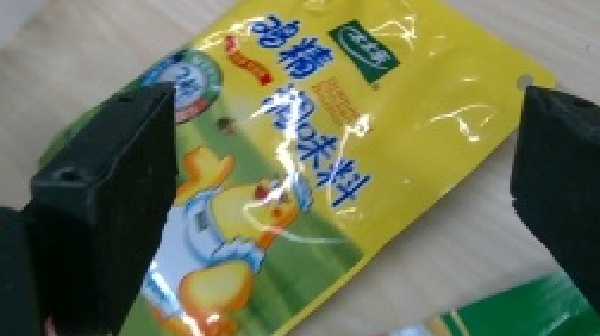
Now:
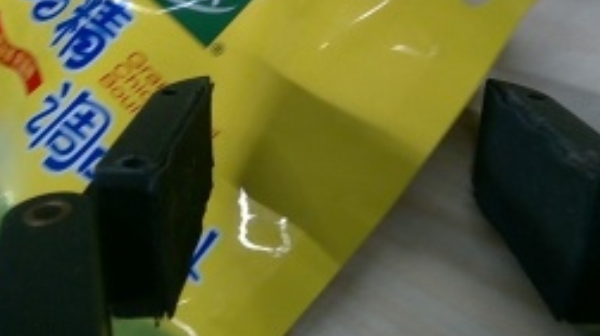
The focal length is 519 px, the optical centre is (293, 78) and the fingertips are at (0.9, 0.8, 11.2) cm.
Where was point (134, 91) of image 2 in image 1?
[329, 97]
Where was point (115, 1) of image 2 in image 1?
[323, 48]
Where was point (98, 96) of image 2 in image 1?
[310, 95]
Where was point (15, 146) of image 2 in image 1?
[254, 111]
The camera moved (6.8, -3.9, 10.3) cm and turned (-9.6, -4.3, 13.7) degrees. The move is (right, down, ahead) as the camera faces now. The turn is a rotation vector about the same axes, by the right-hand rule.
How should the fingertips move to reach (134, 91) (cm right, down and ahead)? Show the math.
Match in image 1: (329, 97)
Lens distortion: small
With the camera's turn undone = (329, 97) rotated by (9.6, 4.3, -13.7) degrees = (362, -4)
Shift in x = 362 - 134 = 228 px
Pixels from centre = 362 - 293 = 69 px
Depth = (focal length * move right - pixels from centre * move ahead) / shift = (519 * 6.8 - 69 * 10.3) / 228 = (3529.2 - 710.7) / 228 = 2818.5 / 228 = 12.4 cm
Right of the camera = (x - centre x) * depth / focal length = (134 - 293) * 12.4 / 519 = -3.8 cm
Down from the camera = (y - centre y) * depth / focal length = (91 - 78) * 12.4 / 519 = 0.3 cm
Offset = (right, down, depth) - fingertips = (-3.8, 0.3, 12.4) - (0.9, 0.8, 11.2) = (-4.7, -0.5, 1.2) cm
Is that point where the fingertips would close? maybe
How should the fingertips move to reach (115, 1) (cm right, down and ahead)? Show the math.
Match in image 1: (323, 48)
Lens distortion: small
With the camera's turn undone = (323, 48) rotated by (9.6, 4.3, -13.7) degrees = (344, -52)
Shift in x = 344 - 115 = 229 px
Pixels from centre = 344 - 293 = 51 px
Depth = (focal length * move right - pixels from centre * move ahead) / shift = (519 * 6.8 - 51 * 10.3) / 229 = (3529.2 - 525.3) / 229 = 3003.9 / 229 = 13.1 cm
Right of the camera = (x - centre x) * depth / focal length = (115 - 293) * 13.1 / 519 = -4.5 cm
Down from the camera = (y - centre y) * depth / focal length = (1 - 78) * 13.1 / 519 = -1.9 cm
Offset = (right, down, depth) - fingertips = (-4.5, -1.9, 13.1) - (0.9, 0.8, 11.2) = (-5.4, -2.7, 1.9) cm
Is that point where the fingertips would close? no
